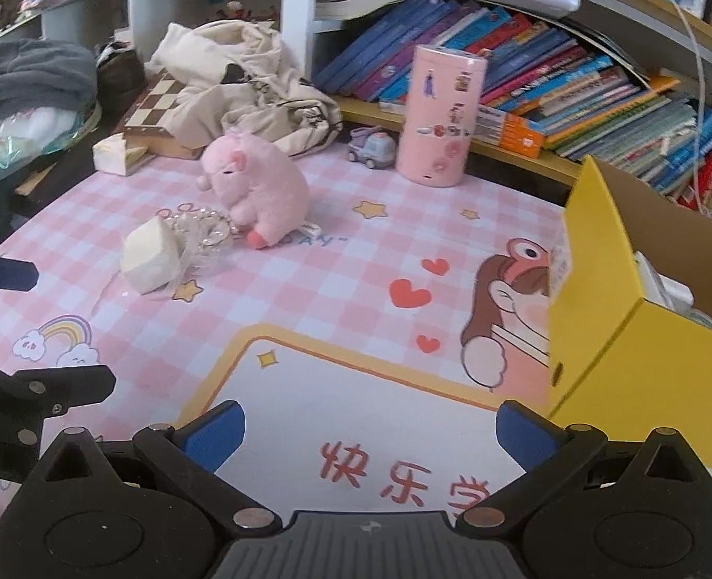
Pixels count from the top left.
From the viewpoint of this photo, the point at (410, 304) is 306 millimetres away.
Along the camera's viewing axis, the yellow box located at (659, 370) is 169 millimetres out.
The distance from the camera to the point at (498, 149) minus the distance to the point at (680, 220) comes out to 194 millimetres.
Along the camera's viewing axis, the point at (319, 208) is 399 millimetres out.
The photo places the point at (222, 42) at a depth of 465 millimetres.
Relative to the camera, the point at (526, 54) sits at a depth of 441 millimetres.
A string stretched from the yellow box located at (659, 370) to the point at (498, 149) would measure 392 millimetres.
